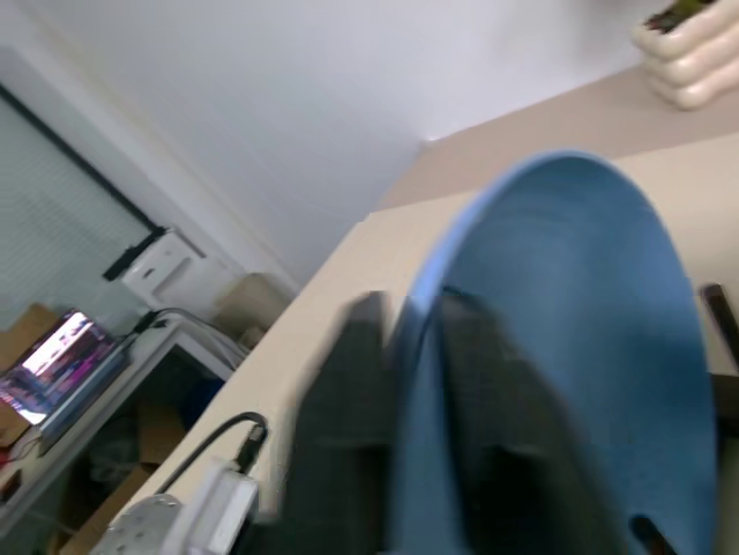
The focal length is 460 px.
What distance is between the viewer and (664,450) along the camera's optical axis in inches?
6.77

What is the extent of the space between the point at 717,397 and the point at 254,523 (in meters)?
0.224

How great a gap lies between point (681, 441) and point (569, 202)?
0.350 feet

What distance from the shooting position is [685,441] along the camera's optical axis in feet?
0.567

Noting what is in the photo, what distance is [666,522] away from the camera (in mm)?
163

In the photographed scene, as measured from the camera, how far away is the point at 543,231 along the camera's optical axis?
144 mm

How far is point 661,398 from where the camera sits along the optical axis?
0.176 m

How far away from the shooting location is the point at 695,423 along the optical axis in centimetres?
17.4

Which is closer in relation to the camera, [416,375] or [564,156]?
[416,375]

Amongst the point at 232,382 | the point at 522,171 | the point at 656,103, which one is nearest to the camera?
the point at 522,171

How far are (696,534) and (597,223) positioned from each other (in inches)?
4.68

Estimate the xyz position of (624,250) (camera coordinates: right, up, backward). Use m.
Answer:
(0.097, 0.010, -0.166)

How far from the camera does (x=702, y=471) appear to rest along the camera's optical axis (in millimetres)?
170

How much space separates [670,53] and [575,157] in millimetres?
382

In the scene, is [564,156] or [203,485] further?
[203,485]

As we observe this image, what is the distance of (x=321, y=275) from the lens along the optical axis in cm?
77.2

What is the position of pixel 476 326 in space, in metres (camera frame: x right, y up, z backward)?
(0.019, -0.008, -0.076)

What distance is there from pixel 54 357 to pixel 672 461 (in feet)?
5.348

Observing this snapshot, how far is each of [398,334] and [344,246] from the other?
71.8cm

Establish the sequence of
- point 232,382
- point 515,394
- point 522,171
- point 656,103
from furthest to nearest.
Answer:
1. point 232,382
2. point 656,103
3. point 522,171
4. point 515,394

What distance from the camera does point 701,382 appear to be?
177 millimetres

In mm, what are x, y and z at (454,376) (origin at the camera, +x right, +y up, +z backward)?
(14, -15, -68)

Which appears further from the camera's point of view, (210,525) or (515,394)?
(210,525)
